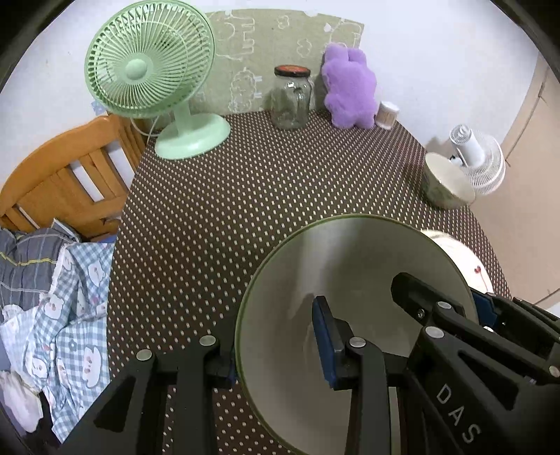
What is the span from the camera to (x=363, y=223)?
0.366 ft

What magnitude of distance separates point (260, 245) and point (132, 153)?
1.500 ft

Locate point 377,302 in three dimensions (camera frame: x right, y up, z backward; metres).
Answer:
(0.062, -0.039, -0.126)

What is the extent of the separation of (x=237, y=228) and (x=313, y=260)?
0.618 feet

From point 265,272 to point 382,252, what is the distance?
0.071 meters

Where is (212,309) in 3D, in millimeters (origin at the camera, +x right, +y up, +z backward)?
(-80, -76, -228)

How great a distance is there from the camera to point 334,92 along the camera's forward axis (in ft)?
1.261

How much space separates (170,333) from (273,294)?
18.4 cm

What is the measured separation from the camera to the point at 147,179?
0.329m

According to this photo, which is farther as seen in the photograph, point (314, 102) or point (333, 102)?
point (314, 102)

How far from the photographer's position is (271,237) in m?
0.279

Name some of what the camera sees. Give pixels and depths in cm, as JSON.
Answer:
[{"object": "dotted brown counter", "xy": [263, 196], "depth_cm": 31.5}, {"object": "large grey-green plate", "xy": [350, 315], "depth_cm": 12.9}]

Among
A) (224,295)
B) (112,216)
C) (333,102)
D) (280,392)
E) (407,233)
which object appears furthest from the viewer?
(112,216)

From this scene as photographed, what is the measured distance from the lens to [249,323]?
0.274 ft

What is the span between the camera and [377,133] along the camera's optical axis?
451mm

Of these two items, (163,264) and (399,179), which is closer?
(163,264)

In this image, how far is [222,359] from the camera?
0.230 ft

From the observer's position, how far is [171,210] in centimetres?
29.5
